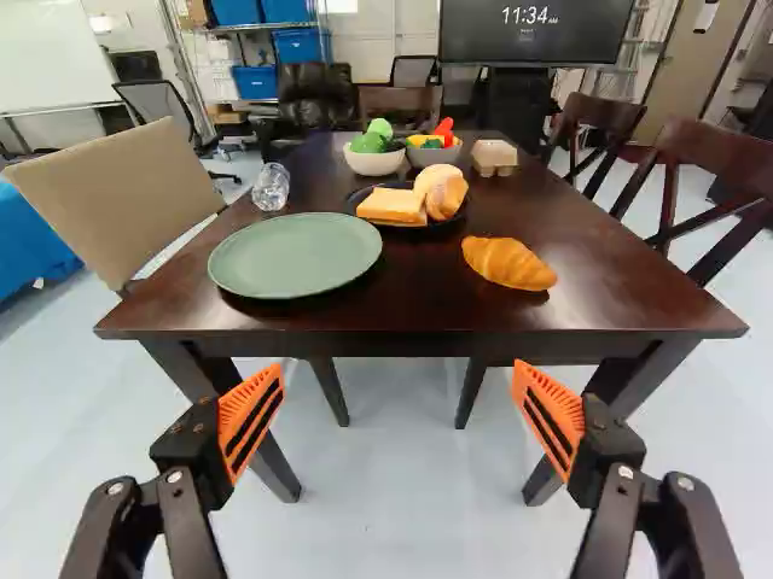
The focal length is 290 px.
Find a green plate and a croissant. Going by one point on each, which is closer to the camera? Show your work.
Green plate: pixel (297, 255), depth: about 44.4 cm
Croissant: pixel (507, 262), depth: about 37.5 cm
Depths: 37.5 < 44.4
Closer to the camera: croissant
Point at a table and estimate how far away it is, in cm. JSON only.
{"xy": [424, 316], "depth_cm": 34.5}
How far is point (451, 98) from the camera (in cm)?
331.4
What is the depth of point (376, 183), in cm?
70.7
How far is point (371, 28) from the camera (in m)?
3.170
